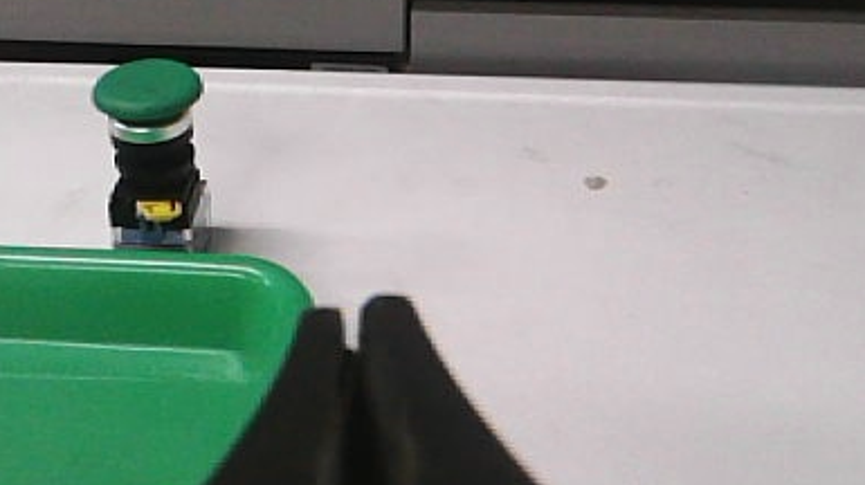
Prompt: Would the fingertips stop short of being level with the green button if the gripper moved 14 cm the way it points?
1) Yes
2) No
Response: 1

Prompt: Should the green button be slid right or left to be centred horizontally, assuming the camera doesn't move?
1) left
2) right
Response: 2

